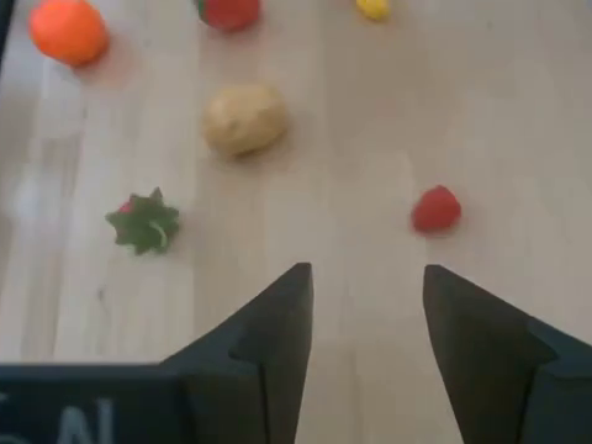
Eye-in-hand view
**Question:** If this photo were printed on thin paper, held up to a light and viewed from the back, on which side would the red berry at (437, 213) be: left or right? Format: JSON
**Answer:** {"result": "left"}

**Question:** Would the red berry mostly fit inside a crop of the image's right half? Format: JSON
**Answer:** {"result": "yes"}

